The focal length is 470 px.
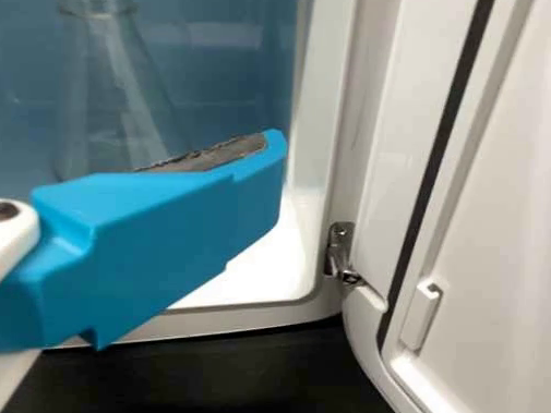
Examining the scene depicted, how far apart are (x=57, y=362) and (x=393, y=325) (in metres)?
0.168

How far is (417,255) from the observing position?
0.173 m

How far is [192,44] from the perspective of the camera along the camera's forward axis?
359 millimetres

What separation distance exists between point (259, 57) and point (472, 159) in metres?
0.259

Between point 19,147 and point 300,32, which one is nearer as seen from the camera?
point 300,32

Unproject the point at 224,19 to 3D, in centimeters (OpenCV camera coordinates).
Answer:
(-3.8, -13.9, 35.0)

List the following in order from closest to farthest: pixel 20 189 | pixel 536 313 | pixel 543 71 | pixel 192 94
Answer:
pixel 543 71, pixel 536 313, pixel 20 189, pixel 192 94

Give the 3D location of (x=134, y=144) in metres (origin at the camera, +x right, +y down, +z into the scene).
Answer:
(-0.082, -0.037, 0.280)

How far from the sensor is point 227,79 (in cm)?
37.9

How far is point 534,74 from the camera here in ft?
0.403

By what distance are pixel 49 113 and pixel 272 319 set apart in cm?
24.0

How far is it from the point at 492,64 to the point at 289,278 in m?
0.156

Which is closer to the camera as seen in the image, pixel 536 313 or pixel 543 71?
pixel 543 71

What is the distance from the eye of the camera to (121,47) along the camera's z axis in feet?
0.834

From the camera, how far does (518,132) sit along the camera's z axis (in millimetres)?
131

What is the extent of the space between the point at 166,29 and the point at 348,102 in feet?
0.729

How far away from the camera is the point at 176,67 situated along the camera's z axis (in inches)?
14.53

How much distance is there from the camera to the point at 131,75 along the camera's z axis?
0.867ft

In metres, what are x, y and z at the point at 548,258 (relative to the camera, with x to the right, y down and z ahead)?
(0.077, 0.015, 0.135)

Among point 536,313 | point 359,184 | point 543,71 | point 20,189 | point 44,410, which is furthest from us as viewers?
point 20,189

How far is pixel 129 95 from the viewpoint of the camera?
269 millimetres

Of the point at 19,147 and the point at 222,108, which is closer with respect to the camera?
the point at 19,147

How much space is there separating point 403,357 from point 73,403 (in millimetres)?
154
